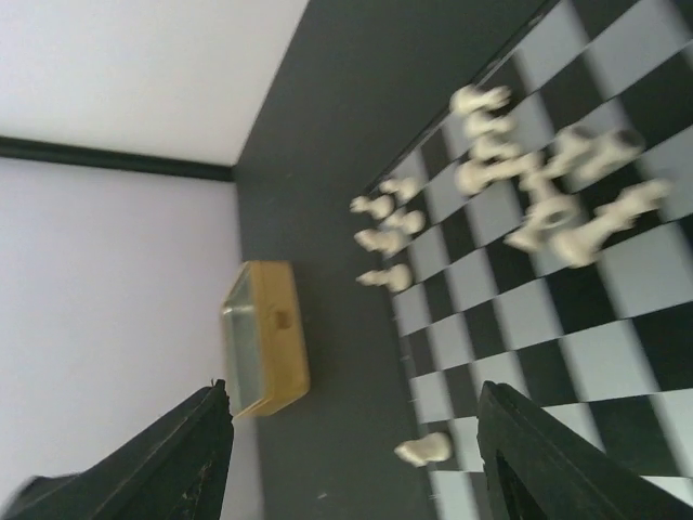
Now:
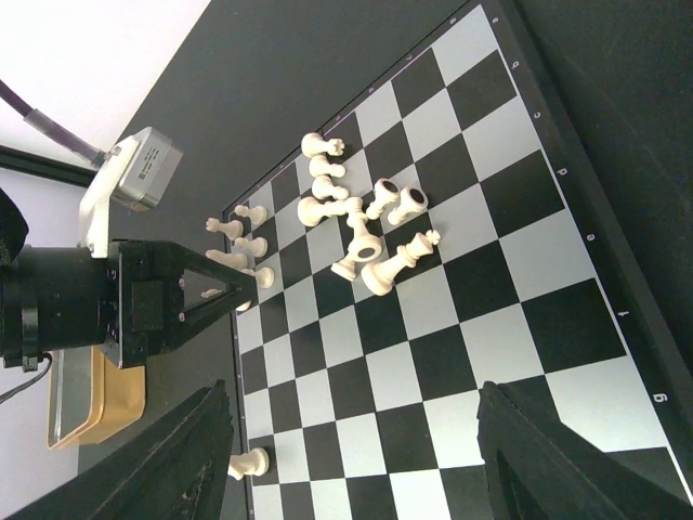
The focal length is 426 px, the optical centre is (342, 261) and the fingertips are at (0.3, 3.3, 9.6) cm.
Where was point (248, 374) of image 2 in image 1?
[417, 355]
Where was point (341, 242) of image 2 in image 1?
[512, 208]
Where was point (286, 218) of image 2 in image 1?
[441, 187]
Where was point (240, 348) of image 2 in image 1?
[403, 329]
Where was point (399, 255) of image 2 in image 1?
[607, 215]
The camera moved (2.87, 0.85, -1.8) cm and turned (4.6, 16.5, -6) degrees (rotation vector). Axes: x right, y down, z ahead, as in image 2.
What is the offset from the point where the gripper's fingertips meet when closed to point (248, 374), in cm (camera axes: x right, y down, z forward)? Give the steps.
In image 1: (417, 355)
Lens distortion: small
Corrected for the turn = (417, 355) rotated by (-4.6, -16.5, 6) degrees = (282, 392)
Parallax in x = 282 - 248 = 34 px
Pixels from centre = 282 - 342 = -60 px
Depth = (focal length × move right - pixels from centre × move ahead) / parallax = (426 × 2.87 - (-60) × (-1.8)) / 34 = (1222.62 - 108) / 34 = 1114.62 / 34 = 32.8 cm
Right of the camera = (x - centre x) × depth / focal length = (248 - 342) × 32.8 / 426 = -7.2 cm
Down from the camera = (y - centre y) × depth / focal length = (374 - 261) × 32.8 / 426 = 8.7 cm
Offset = (right, down, depth) - fingertips = (-7.2, 8.7, 32.8) - (0.3, 3.3, 9.6) = (-7.5, 5.4, 23.2) cm
Between the fingers? no
